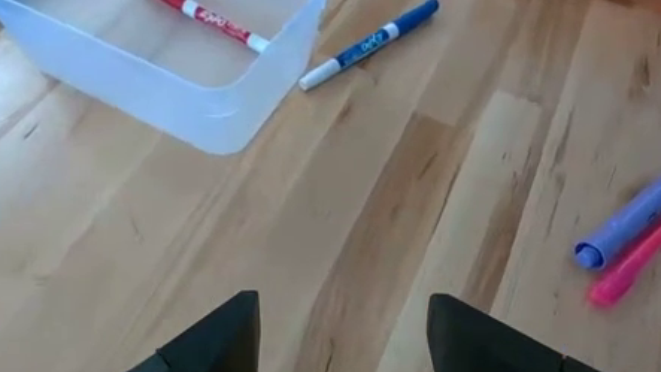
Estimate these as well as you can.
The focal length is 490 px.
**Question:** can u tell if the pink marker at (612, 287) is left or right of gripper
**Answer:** right

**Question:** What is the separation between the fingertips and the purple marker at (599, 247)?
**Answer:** 0.219 meters

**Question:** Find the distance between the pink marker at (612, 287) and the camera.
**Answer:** 0.262 meters

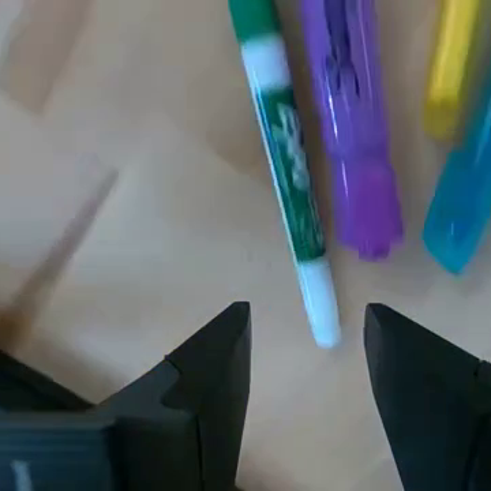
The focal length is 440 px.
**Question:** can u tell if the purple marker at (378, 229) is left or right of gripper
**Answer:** right

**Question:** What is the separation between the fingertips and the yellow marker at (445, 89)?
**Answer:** 0.070 meters

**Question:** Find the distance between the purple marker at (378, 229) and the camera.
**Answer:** 0.126 meters

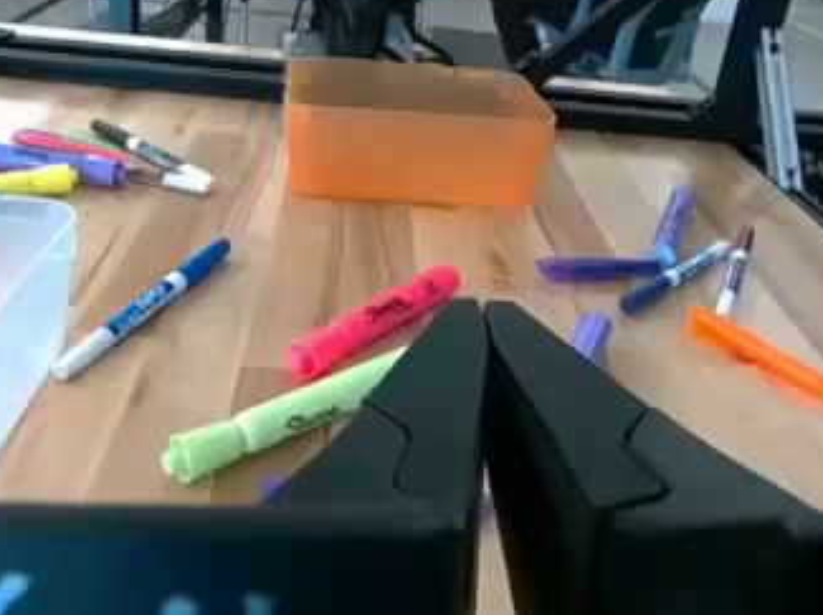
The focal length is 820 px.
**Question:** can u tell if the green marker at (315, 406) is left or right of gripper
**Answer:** left

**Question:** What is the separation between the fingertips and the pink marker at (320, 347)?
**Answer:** 0.277 meters

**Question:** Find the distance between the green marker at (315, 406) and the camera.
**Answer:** 0.344 meters

